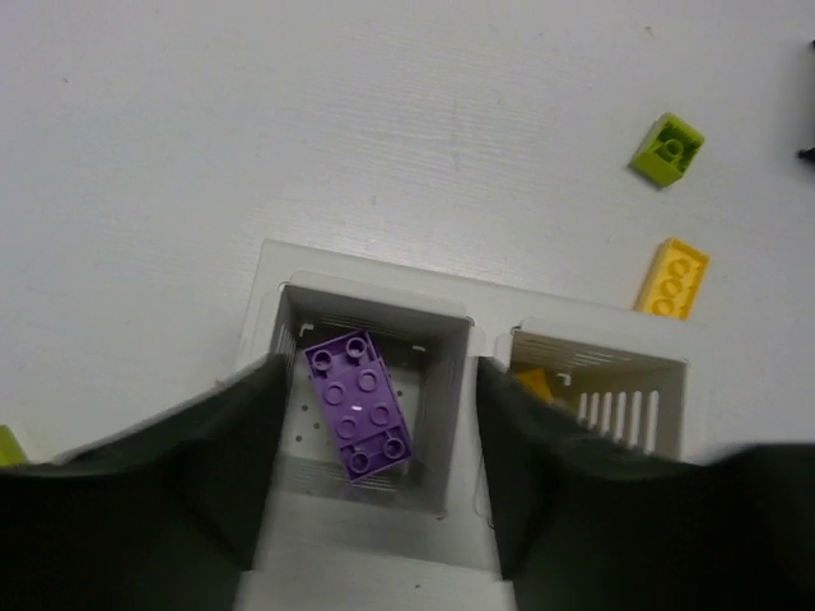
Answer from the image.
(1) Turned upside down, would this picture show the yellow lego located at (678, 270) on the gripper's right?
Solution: no
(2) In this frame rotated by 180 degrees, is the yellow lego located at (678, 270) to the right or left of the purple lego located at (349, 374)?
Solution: left
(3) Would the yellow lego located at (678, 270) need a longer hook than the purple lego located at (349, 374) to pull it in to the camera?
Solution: yes
